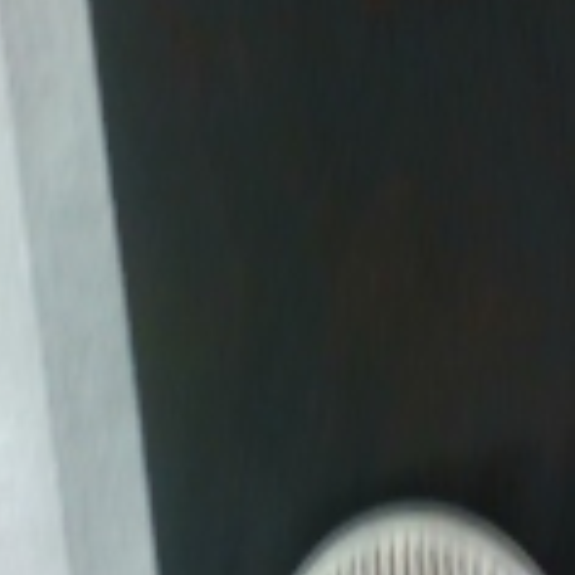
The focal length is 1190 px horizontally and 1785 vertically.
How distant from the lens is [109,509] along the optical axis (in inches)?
21.38

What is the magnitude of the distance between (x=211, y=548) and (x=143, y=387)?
5.7 cm

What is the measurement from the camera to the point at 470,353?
1.710ft

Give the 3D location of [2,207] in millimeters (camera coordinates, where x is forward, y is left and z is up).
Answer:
(540, 130, 24)

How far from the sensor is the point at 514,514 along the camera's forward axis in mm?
522

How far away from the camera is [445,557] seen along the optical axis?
0.503 m

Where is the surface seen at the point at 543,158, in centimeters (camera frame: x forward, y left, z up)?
(51.3, -10.8, 3.6)

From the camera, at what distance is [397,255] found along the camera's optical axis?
52.2cm

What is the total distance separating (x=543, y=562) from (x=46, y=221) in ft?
0.792

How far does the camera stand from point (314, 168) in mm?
524

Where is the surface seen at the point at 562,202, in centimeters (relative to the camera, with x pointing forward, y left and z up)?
(51.4, -11.6, 2.4)

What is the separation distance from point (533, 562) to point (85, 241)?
0.718 feet

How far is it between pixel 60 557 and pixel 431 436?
173 mm

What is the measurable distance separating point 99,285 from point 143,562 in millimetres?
87

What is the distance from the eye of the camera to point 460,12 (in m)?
0.513

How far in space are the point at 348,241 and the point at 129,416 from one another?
0.113m

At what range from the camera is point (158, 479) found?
0.539 meters

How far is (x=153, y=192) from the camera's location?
1.745 feet
